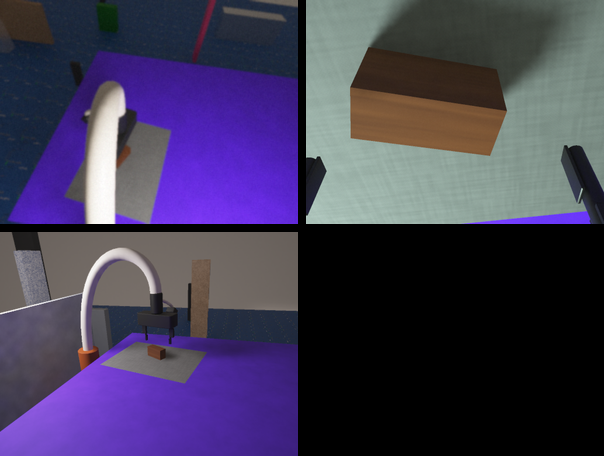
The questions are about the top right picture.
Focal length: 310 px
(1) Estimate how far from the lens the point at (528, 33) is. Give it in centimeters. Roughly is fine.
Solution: 17 cm
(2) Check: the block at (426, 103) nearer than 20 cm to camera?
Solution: yes
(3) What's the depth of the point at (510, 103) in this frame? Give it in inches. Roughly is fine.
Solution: 8 in
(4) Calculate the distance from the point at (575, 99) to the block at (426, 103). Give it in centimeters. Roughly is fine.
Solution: 11 cm
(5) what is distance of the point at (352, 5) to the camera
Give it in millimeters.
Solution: 160 mm
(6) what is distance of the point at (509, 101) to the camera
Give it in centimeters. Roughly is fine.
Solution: 20 cm
